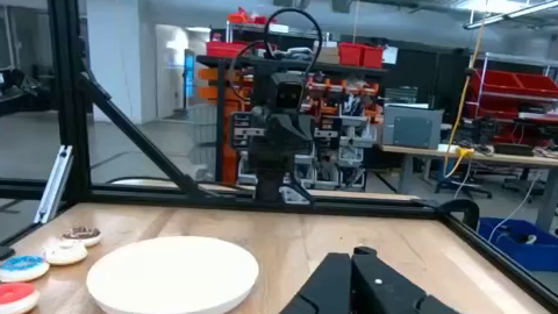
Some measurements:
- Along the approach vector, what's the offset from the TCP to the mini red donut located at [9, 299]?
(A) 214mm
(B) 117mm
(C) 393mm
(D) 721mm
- A
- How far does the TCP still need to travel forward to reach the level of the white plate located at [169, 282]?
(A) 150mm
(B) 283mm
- B
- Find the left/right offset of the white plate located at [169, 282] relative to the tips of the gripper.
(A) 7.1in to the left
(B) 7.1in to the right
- A
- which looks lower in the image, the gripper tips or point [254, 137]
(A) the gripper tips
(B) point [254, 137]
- A
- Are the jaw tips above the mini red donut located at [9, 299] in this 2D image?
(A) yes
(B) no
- A
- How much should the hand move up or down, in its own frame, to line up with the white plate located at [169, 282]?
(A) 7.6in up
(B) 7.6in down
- B
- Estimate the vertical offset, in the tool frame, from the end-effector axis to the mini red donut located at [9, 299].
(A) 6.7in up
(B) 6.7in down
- B
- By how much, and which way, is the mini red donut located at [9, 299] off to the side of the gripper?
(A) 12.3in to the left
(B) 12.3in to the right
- A
